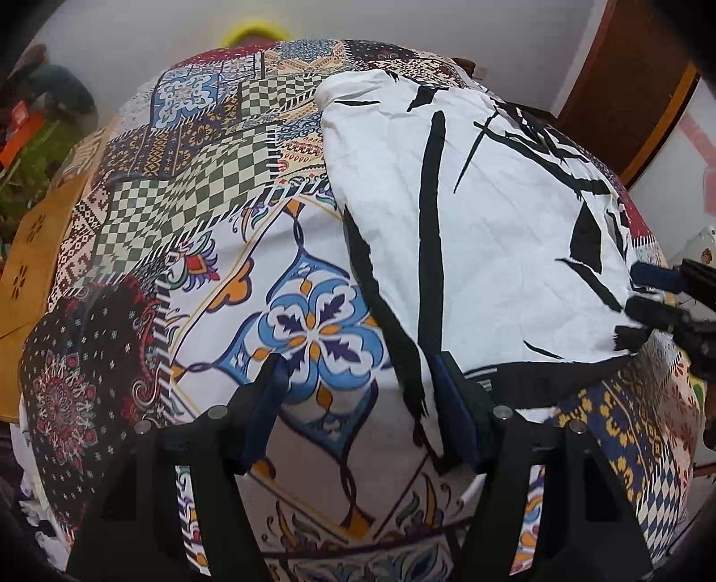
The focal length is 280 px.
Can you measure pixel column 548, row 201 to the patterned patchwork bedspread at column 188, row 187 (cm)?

Pixel column 548, row 201 and the patterned patchwork bedspread at column 188, row 187 are 32.5 centimetres apart.

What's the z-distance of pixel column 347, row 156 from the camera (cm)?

Seen from the camera, pixel column 347, row 156 lies at a depth of 17.0 centimetres.

